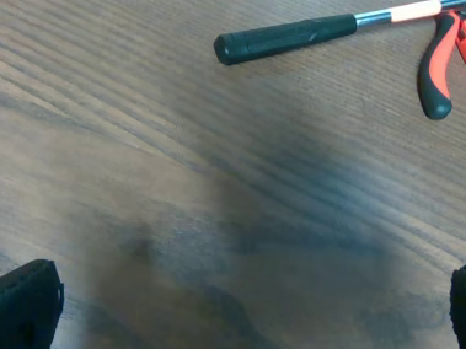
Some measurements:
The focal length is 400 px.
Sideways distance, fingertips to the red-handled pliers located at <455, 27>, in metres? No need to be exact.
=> right by 0.12
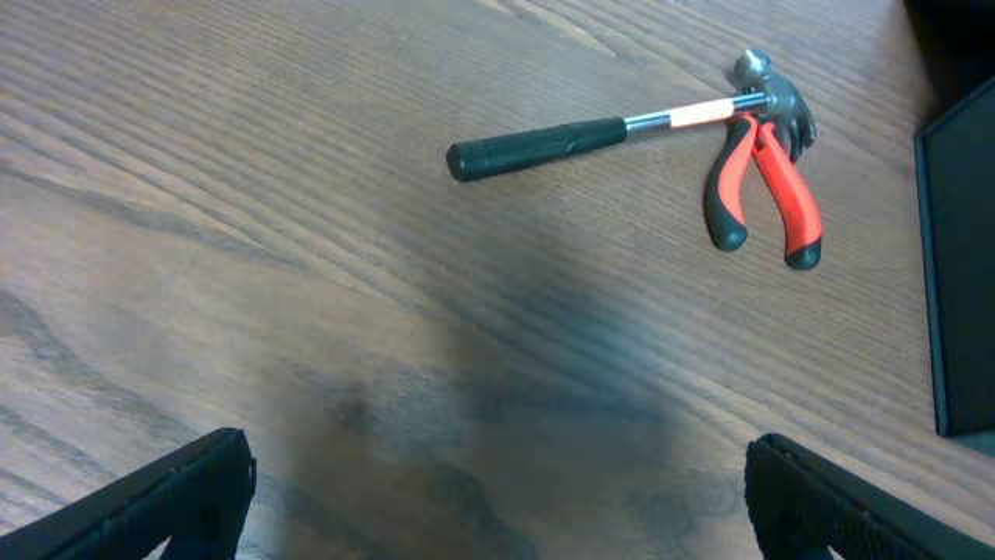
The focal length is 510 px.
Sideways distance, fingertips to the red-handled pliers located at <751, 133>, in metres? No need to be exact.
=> right by 0.12
